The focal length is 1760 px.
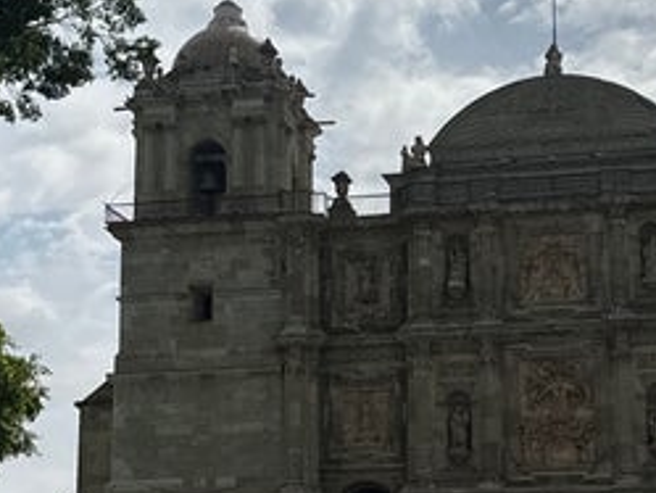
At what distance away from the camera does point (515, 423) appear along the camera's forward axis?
34082 millimetres

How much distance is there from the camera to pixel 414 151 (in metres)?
36.5

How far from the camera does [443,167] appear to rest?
35.9m

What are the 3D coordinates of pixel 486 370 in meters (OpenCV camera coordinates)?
(3.08, 2.41, 34.23)

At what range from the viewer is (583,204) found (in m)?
34.5

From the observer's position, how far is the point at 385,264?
3592 centimetres

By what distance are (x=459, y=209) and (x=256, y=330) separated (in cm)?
482

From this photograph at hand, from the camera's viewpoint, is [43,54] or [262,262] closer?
[43,54]

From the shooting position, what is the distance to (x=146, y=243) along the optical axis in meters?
36.7

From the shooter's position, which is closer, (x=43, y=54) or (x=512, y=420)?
(x=43, y=54)

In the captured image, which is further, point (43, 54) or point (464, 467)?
point (464, 467)

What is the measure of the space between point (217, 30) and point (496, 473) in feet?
38.0

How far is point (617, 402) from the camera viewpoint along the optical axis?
33.6 m

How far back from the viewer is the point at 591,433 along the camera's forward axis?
33.8m

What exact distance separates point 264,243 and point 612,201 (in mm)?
7157

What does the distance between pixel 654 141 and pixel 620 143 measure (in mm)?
683

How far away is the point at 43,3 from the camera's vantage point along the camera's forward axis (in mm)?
16645

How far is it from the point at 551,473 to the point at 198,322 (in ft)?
25.8

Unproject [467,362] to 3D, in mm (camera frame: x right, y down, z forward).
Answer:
(2742, 2275, 34457)

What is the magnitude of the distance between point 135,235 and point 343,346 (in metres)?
5.06

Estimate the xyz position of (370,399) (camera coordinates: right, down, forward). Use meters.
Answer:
(0.85, 3.06, 35.20)
